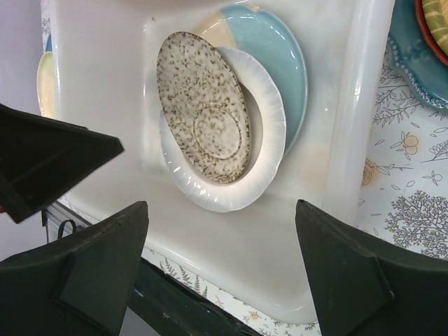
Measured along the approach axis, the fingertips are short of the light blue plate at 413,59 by 12 centimetres.
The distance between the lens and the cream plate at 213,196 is 33 centimetres.
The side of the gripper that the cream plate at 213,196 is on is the left.
